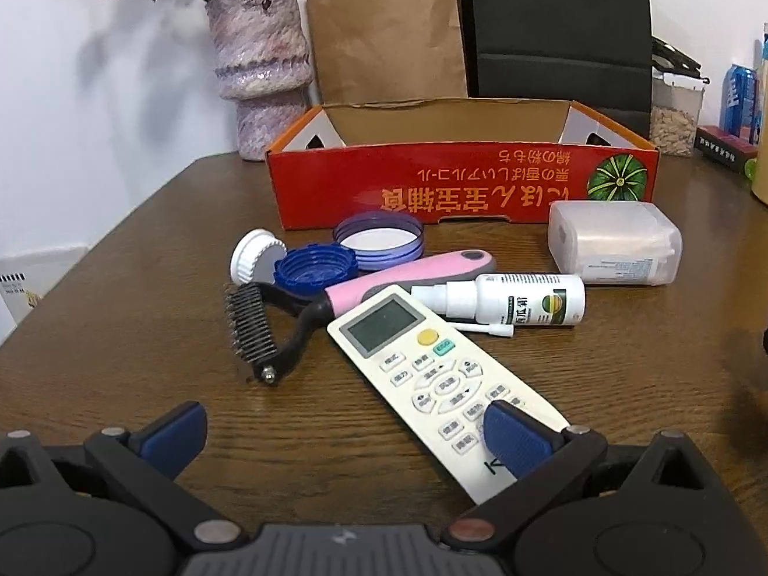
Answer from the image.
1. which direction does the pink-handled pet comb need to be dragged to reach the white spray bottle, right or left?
right
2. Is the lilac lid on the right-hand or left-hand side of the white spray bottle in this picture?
left
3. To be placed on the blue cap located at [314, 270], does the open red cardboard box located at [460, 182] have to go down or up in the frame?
down
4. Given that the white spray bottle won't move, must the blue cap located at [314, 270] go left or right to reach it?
right
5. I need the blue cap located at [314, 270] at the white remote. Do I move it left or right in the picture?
right
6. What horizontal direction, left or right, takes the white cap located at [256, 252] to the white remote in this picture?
right
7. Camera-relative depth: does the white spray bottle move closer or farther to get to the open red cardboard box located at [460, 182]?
farther
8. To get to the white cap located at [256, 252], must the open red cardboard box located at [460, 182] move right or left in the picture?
left
